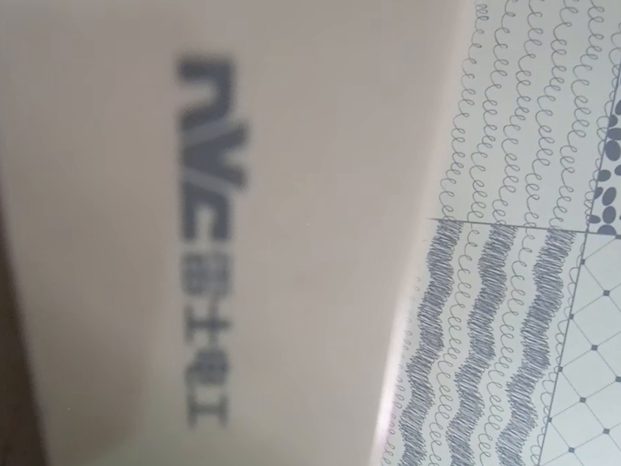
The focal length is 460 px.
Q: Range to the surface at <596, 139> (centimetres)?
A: roughly 58.9 cm
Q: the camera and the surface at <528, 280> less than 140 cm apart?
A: yes
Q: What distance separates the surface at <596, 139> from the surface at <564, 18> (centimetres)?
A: roughly 12.7 cm
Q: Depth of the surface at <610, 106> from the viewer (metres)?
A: roughly 0.587 m
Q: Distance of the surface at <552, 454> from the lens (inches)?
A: roughly 23.8 in
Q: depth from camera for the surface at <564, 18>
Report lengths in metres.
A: roughly 0.591 m
